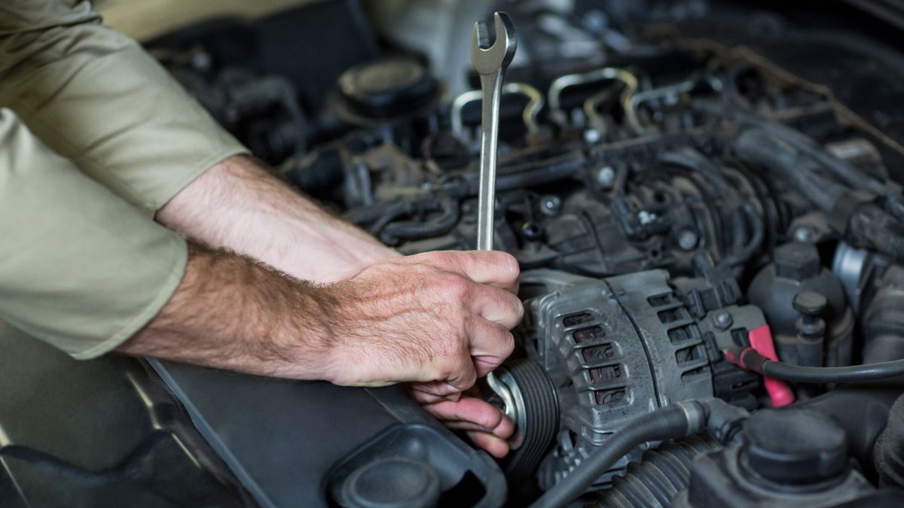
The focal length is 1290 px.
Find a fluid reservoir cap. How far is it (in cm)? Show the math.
Pixel: (795, 445)
Edge pixels: (745, 439), (847, 453)
Span in the image = √((847 − 745)² + (453 − 439)²) = 103 px
Physical span ≈ 4.9 cm
Depth = focal length × physical span ÷ span in the image = 1290 × 4.9 ÷ 103 = 61.4 cm
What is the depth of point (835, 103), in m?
0.97
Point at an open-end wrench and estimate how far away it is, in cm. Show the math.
Pixel: (489, 147)
Edge pixels: (493, 16), (511, 446)
Span in the image = √((511 − 493)² + (446 − 16)²) = 430 px
Physical span ≈ 25.7 cm
Depth = focal length × physical span ÷ span in the image = 1290 × 25.7 ÷ 430 = 77.1 cm
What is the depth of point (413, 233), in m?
0.87
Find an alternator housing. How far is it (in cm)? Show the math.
Pixel: (627, 354)
Edge pixels: (551, 375), (760, 311)
Span in the image = √((760 − 551)² + (375 − 311)²) = 219 px
Physical span ≈ 13.0 cm
Depth = focal length × physical span ÷ span in the image = 1290 × 13.0 ÷ 219 = 76.6 cm
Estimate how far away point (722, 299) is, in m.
0.81
